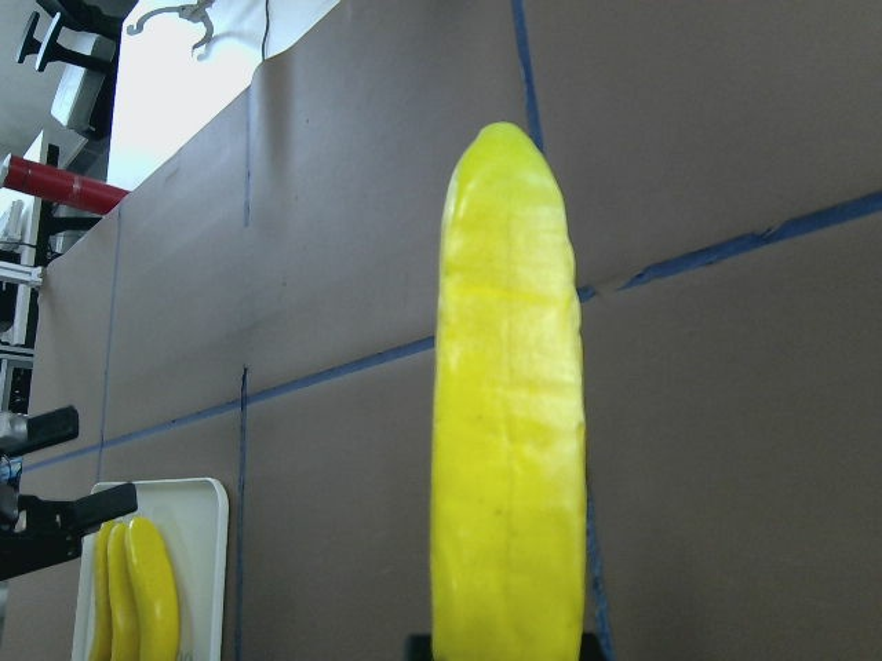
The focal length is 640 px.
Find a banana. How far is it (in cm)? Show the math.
Pixel: (152, 572)
Opposite edges: (134, 590), (175, 587)
Apparent size = √((175 - 134)² + (590 - 587)²) = 41 px
Real size ≈ 4.6 cm
Distance = focal length · real size / apparent size = 640 · 4.6 / 41 = 71.8 cm
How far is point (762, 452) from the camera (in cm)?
32.3
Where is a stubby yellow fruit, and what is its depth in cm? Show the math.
Pixel: (510, 409)
Opposite edges: (436, 391), (582, 391)
Apparent size = 582 - 436 = 146 px
Real size ≈ 2.9 cm
Distance = focal length · real size / apparent size = 640 · 2.9 / 146 = 12.7 cm
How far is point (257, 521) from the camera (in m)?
0.624
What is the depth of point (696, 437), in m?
0.347
